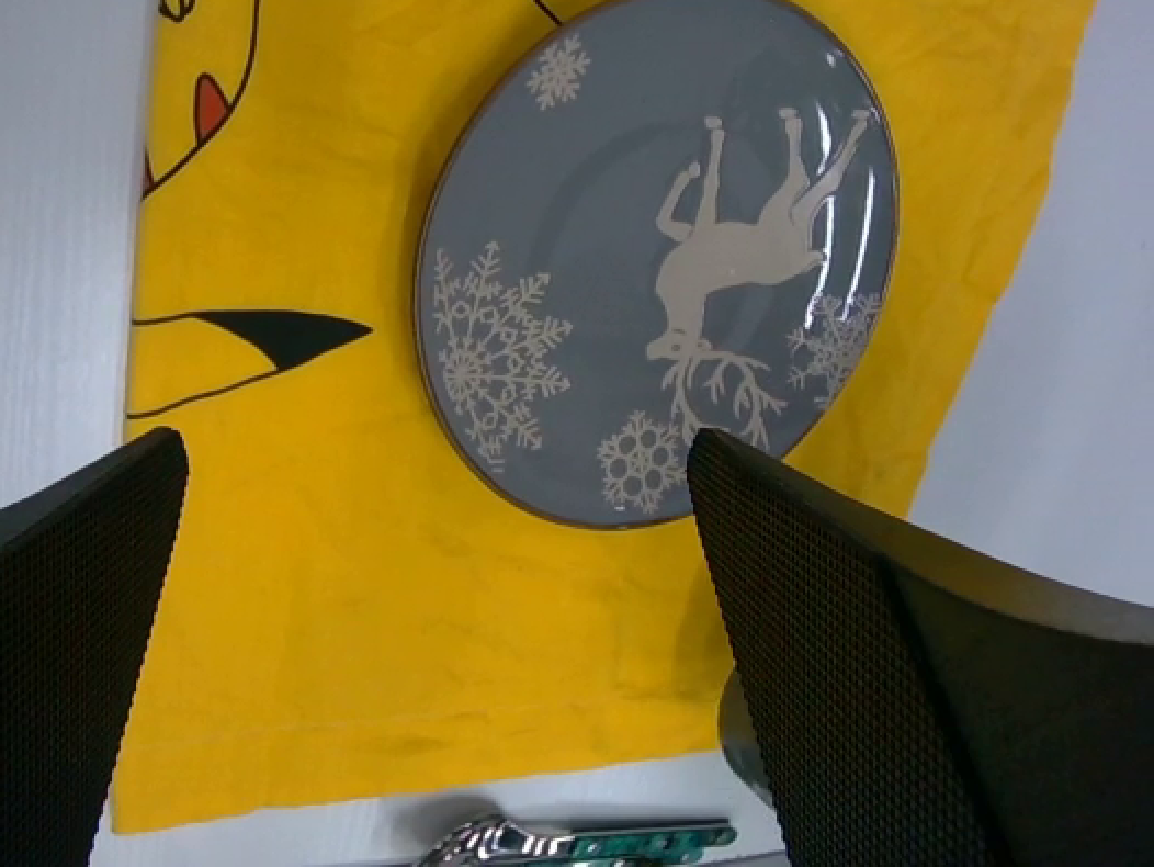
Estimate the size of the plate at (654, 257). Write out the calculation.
Actual size ≈ 21.0 cm
Edges: (507, 498), (805, 13)
Apparent size = sqrt((805 - 507)^2 + (498 - 13)^2) = 569 px
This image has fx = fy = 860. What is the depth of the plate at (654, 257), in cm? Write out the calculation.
Depth = focal length * actual size / apparent size = 860 * 21.0 / 569 = 31.7 cm
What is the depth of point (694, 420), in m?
0.367
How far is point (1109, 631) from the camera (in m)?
0.064
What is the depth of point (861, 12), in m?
0.333
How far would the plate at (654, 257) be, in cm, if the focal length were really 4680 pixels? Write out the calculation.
Depth = focal length * actual size / apparent size = 4680 * 21.0 / 569 = 172.7 cm
